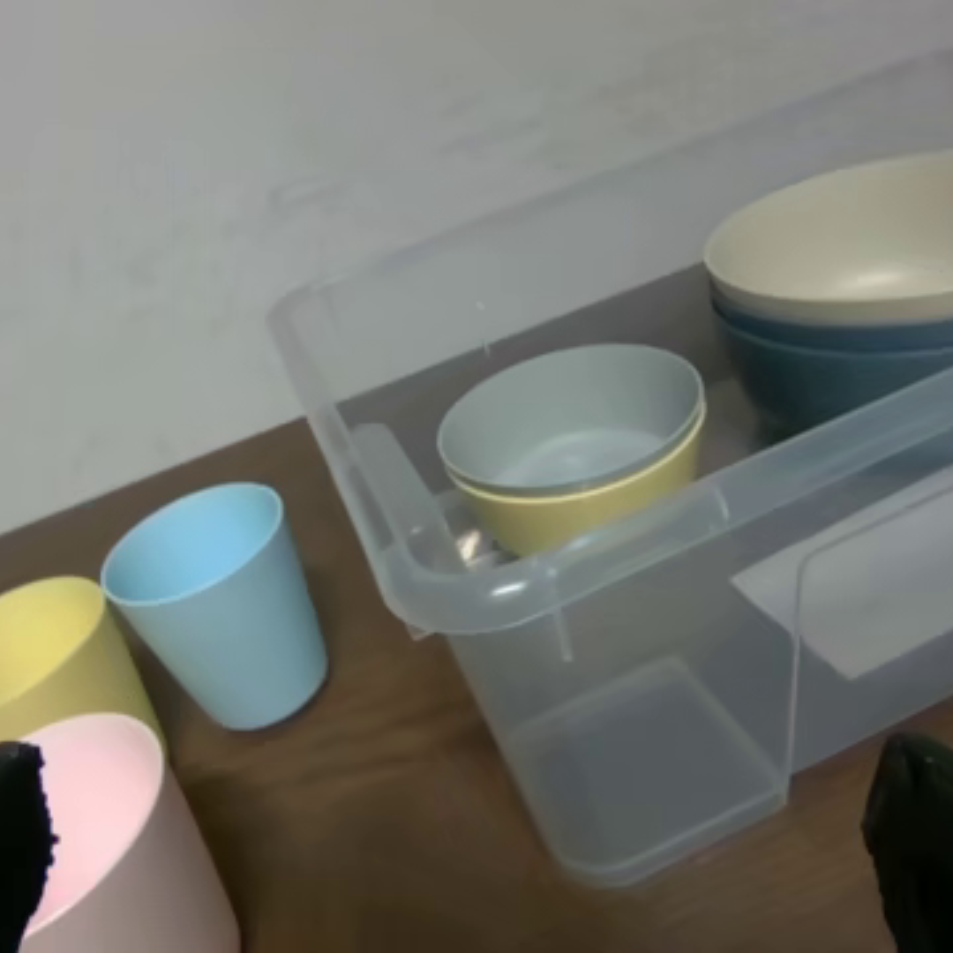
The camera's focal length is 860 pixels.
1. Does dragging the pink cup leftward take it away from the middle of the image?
yes
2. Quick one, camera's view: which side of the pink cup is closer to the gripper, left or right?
right
